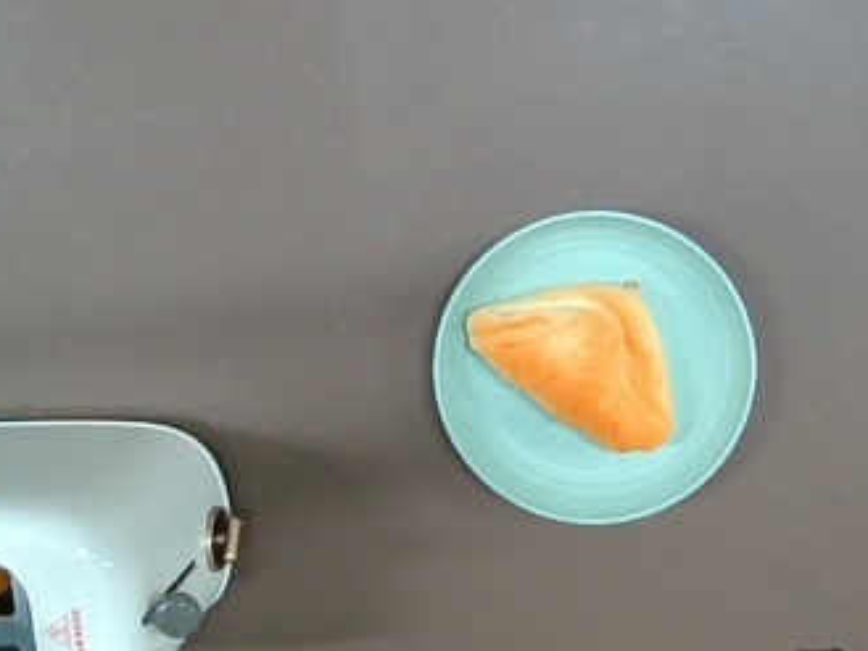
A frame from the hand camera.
Now find how far the plate at pixel (531, 454) is from the toaster at pixel (109, 520). [millimeters] Answer in JSON.
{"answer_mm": 249}
the plate at pixel (531, 454), width
[millimeters] Answer in JSON.
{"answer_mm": 201}
which of the plate at pixel (531, 454) and the toaster does the camera see from farther away
Answer in JSON.
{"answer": "plate"}
